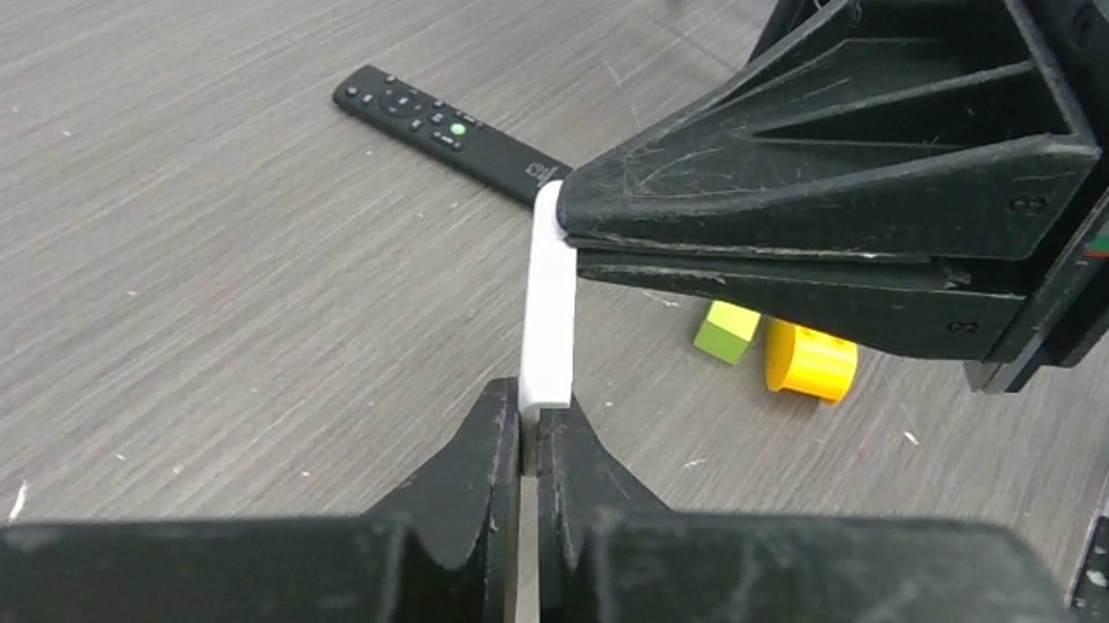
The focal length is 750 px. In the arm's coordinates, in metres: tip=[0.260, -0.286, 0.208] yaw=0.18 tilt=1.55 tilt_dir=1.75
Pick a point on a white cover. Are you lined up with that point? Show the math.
White cover: pixel (547, 310)
Spot straight below the gripper: (523, 403)
Offset right in the image ≈ 0.000 m
Offset up in the image ≈ 0.000 m
Image right, in the arm's axes = (cos(yaw), sin(yaw)) = (cos(0.18), sin(0.18)) = (0.984, 0.179)
Image up, in the arm's axes = (-sin(yaw), cos(yaw)) = (-0.179, 0.984)
Move = offset right · image right + offset up · image up = 0.000 · (0.984, 0.179) + 0.000 · (-0.179, 0.984) = (0.000, 0.000) m
Target = tip + move = (0.260, -0.286) + (0.000, 0.000) = (0.260, -0.286) m
Distance to move = √(0.000² + 0.000²) = 0.000 m
Lined up (within 0.02 m)? 0.000 < 0.02, so yes
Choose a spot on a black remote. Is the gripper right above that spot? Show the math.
Black remote: pixel (450, 128)
Spot straight below the gripper: (523, 403)
Offset right in the image ≈ -0.026 m
Offset up in the image ≈ 0.292 m
Image right, in the arm's axes = (cos(yaw), sin(yaw)) = (cos(0.18), sin(0.18)) = (0.984, 0.179)
Image up, in the arm's axes = (-sin(yaw), cos(yaw)) = (-0.179, 0.984)
Move = offset right · image right + offset up · image up = -0.026 · (0.984, 0.179) + 0.292 · (-0.179, 0.984) = (-0.078, 0.283) m
Target = tip + move = (0.260, -0.286) + (-0.078, 0.283) = (0.182, -0.003) m
Distance to move = √((-0.078)² + 0.283²) = 0.294 m
Lined up (within 0.02 m)? 0.294 ≥ 0.02, so no
